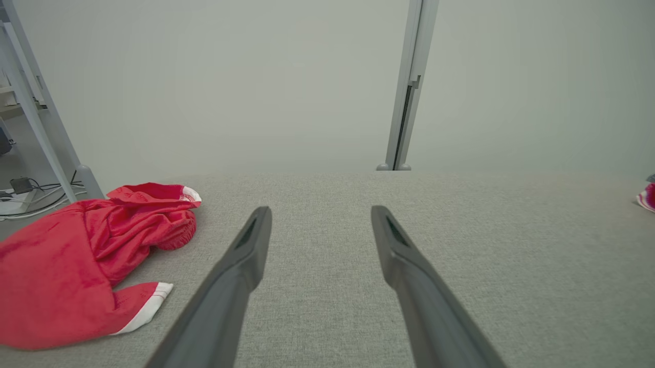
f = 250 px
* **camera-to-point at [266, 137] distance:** 76 cm
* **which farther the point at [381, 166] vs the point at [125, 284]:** the point at [381, 166]
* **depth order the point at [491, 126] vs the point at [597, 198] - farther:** the point at [491, 126]
